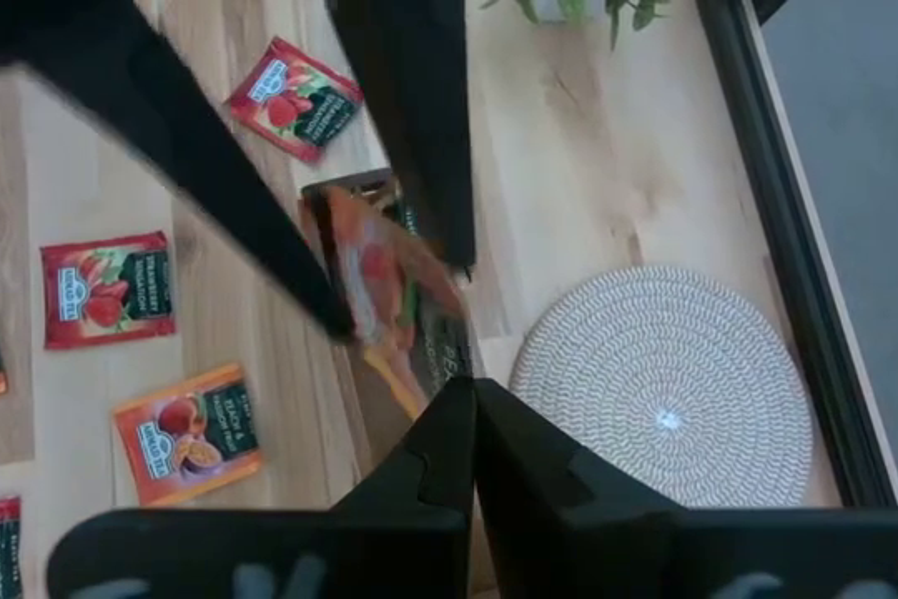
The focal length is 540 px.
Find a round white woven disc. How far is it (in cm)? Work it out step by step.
Pixel: (656, 366)
Edge pixels: (553, 306), (809, 459)
Apparent size = √((809 − 553)² + (459 − 306)²) = 298 px
Actual size ≈ 19.1 cm
Distance = focal length × actual size ÷ apparent size = 540 × 19.1 ÷ 298 = 34.6 cm
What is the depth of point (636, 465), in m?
0.33
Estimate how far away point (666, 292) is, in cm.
35.7
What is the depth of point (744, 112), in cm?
38.7
